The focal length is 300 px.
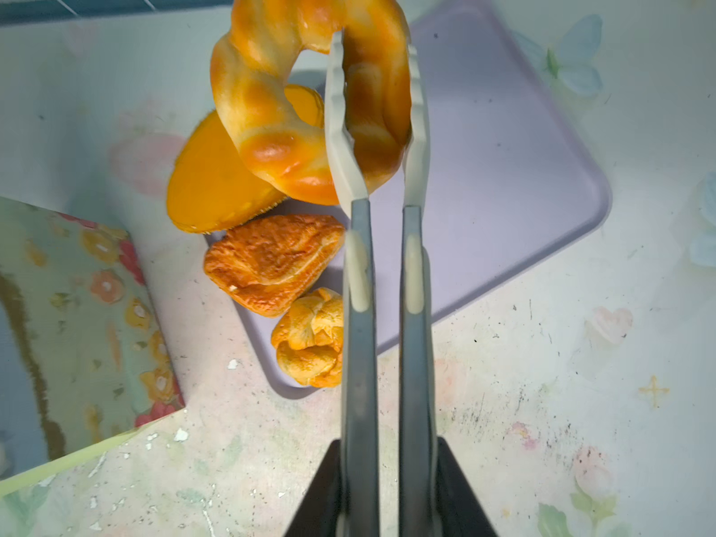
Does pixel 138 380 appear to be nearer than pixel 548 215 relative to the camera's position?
No

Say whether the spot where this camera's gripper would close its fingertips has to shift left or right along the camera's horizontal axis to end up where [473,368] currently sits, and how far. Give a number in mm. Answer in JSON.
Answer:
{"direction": "right", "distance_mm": 108}

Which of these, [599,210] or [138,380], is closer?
[599,210]

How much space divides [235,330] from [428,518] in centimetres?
32.4

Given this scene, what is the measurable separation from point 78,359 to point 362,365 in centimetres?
30.1

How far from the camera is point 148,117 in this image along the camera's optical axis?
394 mm

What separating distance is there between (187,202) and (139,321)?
13.8 centimetres

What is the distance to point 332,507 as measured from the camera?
6.1 cm

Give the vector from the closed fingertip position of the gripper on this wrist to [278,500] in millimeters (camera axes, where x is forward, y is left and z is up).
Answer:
(226, 90, -174)

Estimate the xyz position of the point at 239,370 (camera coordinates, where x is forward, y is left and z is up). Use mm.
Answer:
(343, 128, -106)

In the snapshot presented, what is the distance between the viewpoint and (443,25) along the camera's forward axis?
33.0 cm

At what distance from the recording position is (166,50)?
398mm

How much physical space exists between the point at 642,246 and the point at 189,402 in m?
0.495

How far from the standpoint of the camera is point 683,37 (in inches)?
11.03

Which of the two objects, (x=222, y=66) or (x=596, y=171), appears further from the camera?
(x=596, y=171)

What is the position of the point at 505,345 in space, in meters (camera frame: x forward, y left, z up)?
(0.285, -0.146, -0.072)

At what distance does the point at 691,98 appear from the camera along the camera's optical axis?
273mm

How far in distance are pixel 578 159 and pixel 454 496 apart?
1.096 feet

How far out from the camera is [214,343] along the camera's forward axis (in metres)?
0.352

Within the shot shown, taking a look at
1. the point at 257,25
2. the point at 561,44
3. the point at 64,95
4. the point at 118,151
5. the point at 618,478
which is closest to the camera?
the point at 257,25

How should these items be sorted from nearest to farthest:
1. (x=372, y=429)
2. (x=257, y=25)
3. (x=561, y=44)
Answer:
1. (x=372, y=429)
2. (x=257, y=25)
3. (x=561, y=44)

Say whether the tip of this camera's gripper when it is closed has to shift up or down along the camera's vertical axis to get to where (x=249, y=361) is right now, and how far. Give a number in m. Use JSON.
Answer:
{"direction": "down", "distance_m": 0.043}

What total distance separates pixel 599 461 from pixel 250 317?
1.213ft

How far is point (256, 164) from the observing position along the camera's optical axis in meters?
0.140

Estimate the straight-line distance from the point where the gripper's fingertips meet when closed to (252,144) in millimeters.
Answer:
125

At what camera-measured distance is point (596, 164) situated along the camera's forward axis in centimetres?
27.4

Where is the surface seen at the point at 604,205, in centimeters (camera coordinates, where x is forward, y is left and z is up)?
(27.2, -23.7, 5.6)
